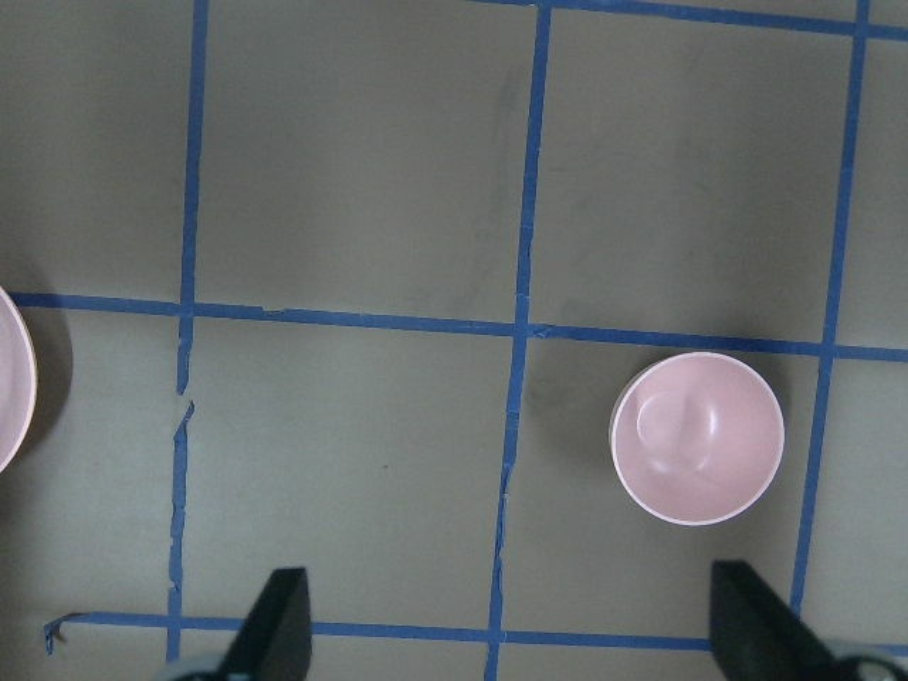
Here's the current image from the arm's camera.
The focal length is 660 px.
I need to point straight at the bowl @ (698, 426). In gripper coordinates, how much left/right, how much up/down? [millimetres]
167 millimetres to the right; 40 millimetres down

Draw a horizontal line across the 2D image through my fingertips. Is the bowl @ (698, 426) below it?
No

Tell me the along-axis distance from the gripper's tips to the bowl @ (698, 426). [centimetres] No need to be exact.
About 33 centimetres

